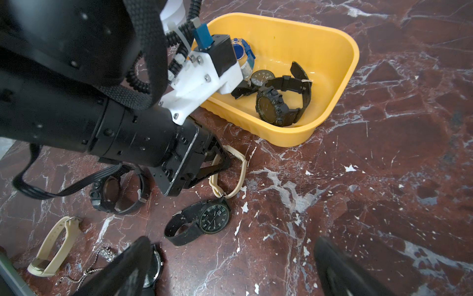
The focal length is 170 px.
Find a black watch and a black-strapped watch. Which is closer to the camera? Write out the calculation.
Black watch: pixel (273, 110), depth ≈ 22.3 cm
Black-strapped watch: pixel (206, 216), depth ≈ 20.3 cm
Compare the depths: 20.3 < 22.3
Answer: black-strapped watch
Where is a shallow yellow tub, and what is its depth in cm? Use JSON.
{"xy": [283, 41], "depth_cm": 27.2}
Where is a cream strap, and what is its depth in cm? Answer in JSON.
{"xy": [38, 268], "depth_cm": 22.7}
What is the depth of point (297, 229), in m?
0.201
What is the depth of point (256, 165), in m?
0.243
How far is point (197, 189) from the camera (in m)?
0.250
